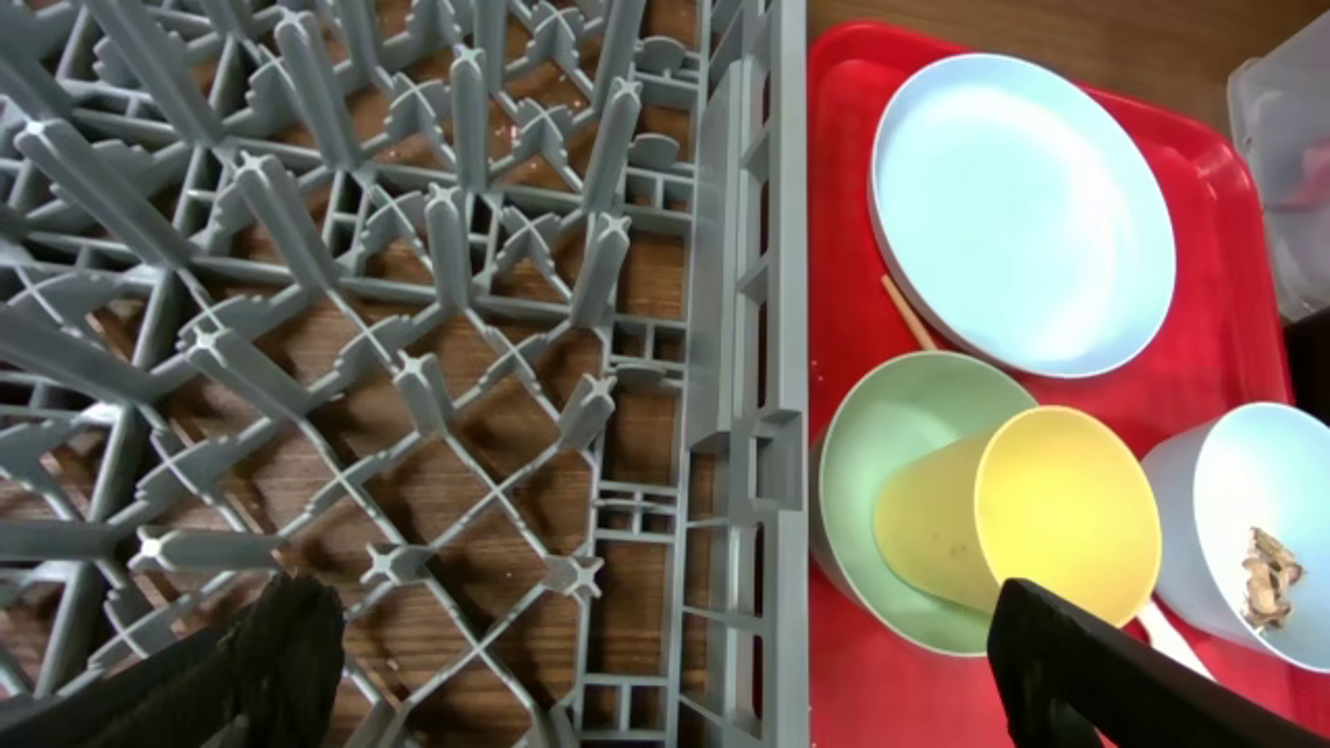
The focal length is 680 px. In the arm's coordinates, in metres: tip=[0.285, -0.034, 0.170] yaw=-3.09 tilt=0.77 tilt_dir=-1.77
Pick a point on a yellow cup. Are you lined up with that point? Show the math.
Yellow cup: at (1023, 501)
Where the gripper would land if it went straight down: (565, 589)
Error right in the picture ~ 0.177 m
Error up in the picture ~ 0.033 m
Picture right, in the arm's axes = (cos(yaw), sin(yaw)) = (cos(-3.09), sin(-3.09)) = (-0.999, -0.052)
Picture up, in the arm's axes = (-sin(yaw), cos(yaw)) = (0.052, -0.999)
Move = error right * picture right + error up * picture up = 0.177 * (-0.999, -0.052) + 0.033 * (0.052, -0.999) = (-0.175, -0.042) m
Goal = tip + move = (0.285, -0.034) + (-0.175, -0.042) = (0.110, -0.076) m
Length of the move = sqrt((-0.175)**2 + (-0.042)**2) = 0.180 m
Lined up (within 0.02 m)? 0.180 >= 0.02, so no
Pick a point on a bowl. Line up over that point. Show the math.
Bowl: at (1019, 210)
Where the gripper would land if it went straight down: (565, 589)
Error right in the picture ~ 0.240 m
Error up in the picture ~ 0.197 m
Picture right, in the arm's axes = (cos(yaw), sin(yaw)) = (cos(-3.09), sin(-3.09)) = (-0.999, -0.052)
Picture up, in the arm's axes = (-sin(yaw), cos(yaw)) = (0.052, -0.999)
Move = error right * picture right + error up * picture up = 0.240 * (-0.999, -0.052) + 0.197 * (0.052, -0.999) = (-0.230, -0.209) m
Goal = tip + move = (0.285, -0.034) + (-0.230, -0.209) = (0.055, -0.243) m
Length of the move = sqrt((-0.230)**2 + (-0.209)**2) = 0.311 m
Lined up before moving (within 0.02 m)? 0.311 >= 0.02, so no
